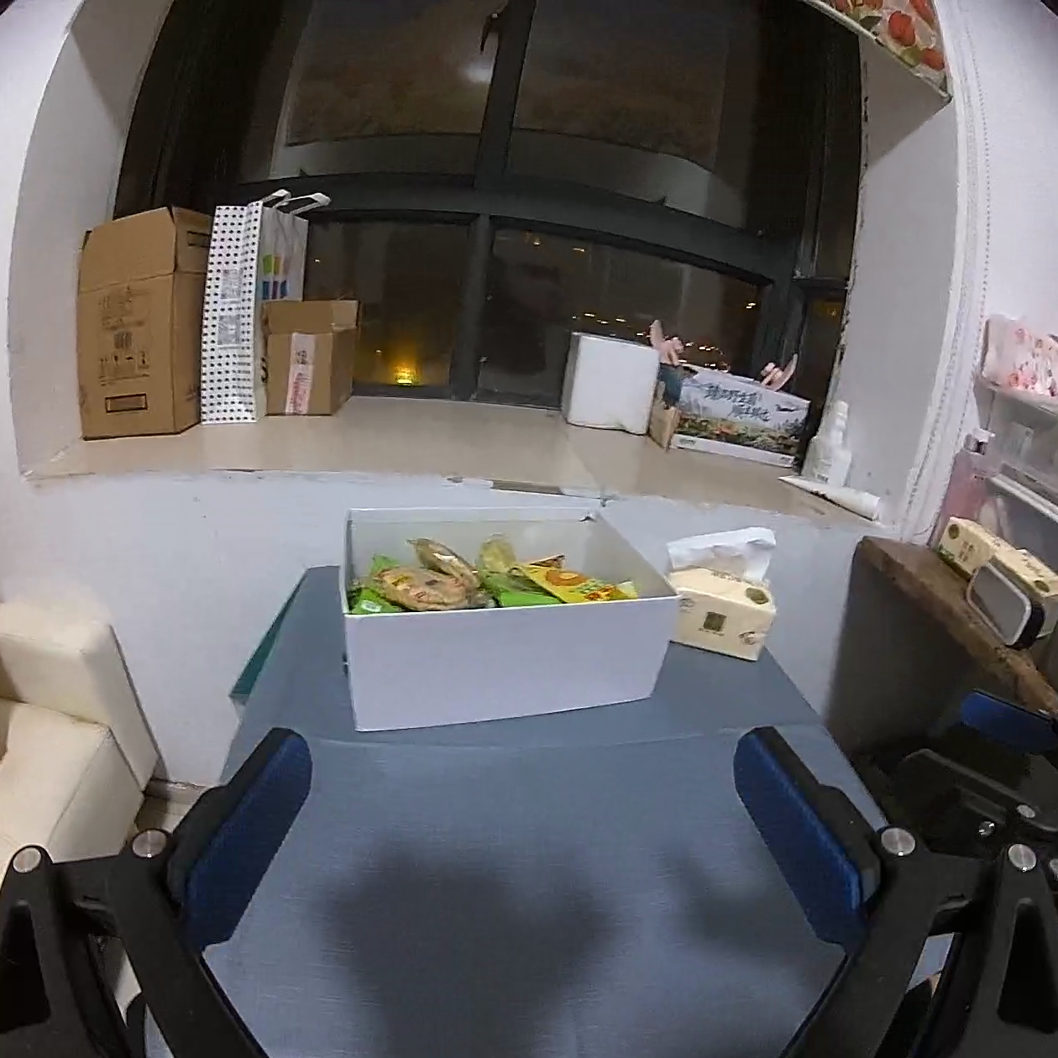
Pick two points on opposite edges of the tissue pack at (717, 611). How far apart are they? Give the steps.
Actual span ≈ 9.1 cm
Edges: (708, 650), (727, 574)
Span in the image = √((727 - 708)² + (650 - 574)²) = 78 px
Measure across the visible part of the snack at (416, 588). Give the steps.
Actual span ≈ 8.9 cm
Edges: (369, 585), (471, 593)
Span in the image = √((471 - 369)² + (593 - 585)²) = 102 px
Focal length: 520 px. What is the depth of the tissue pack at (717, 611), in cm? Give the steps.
Distance = focal length × actual span / span in the image = 520 × 9.1 / 78 = 60.7 cm
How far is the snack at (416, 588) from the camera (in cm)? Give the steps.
Distance = focal length × actual span / span in the image = 520 × 8.9 / 102 = 45.4 cm
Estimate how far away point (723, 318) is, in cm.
107.2
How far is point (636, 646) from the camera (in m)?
0.456
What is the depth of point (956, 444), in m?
0.656
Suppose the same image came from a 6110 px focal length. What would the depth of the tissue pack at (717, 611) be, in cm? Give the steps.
Distance = focal length × actual span / span in the image = 6110 × 9.1 / 78 = 712.8 cm
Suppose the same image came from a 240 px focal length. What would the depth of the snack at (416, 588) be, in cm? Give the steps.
Distance = focal length × actual span / span in the image = 240 × 8.9 / 102 = 20.9 cm
